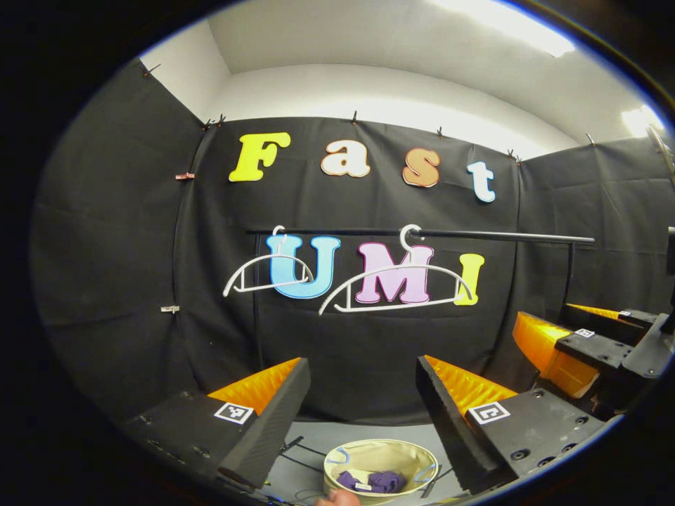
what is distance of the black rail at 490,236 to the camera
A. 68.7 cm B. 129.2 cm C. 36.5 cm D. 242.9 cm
C
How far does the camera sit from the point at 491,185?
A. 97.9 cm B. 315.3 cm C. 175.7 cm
A
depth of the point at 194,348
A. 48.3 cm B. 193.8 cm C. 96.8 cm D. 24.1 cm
C
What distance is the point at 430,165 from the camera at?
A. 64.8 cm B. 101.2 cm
B
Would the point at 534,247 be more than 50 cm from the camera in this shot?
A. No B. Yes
B
